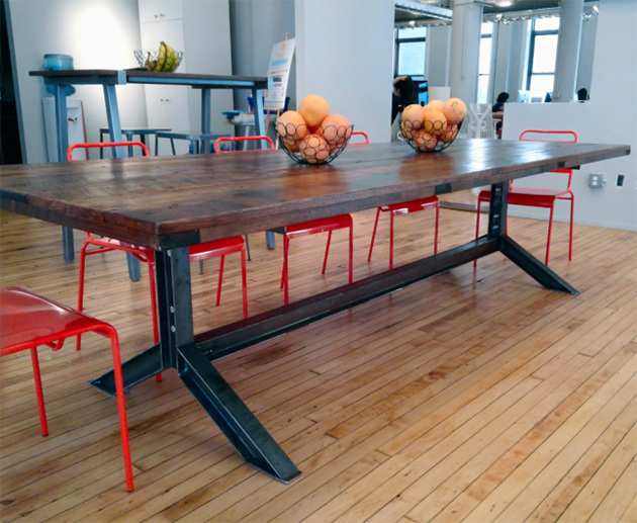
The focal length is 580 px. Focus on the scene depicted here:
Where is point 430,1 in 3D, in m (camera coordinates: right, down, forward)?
(2.48, -5.76, 12.96)

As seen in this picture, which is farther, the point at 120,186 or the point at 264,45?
the point at 264,45

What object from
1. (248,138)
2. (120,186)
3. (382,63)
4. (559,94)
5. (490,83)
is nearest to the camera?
(120,186)

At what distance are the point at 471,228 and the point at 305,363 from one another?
2804 millimetres

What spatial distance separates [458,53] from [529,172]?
10386mm

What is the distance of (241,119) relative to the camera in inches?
236

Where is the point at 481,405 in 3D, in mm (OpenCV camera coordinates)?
(538, 473, 1928)

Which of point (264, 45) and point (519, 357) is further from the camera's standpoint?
point (264, 45)

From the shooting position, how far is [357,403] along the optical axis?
1943mm

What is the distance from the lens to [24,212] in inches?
52.6

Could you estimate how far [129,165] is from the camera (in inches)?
76.0

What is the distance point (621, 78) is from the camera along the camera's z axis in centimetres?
443

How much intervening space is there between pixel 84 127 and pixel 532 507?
23.4ft

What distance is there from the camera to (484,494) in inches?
57.9

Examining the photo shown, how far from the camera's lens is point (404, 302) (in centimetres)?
294

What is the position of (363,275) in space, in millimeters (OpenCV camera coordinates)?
(259, 81, 3365)

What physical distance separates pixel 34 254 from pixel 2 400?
85.2 inches

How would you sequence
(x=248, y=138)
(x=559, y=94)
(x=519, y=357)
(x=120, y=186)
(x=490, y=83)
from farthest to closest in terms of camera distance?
(x=490, y=83), (x=559, y=94), (x=248, y=138), (x=519, y=357), (x=120, y=186)

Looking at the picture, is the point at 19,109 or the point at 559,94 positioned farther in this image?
the point at 559,94

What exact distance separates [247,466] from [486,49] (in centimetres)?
1623

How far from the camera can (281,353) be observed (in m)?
2.35

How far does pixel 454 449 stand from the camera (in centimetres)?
167

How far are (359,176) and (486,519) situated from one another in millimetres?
955
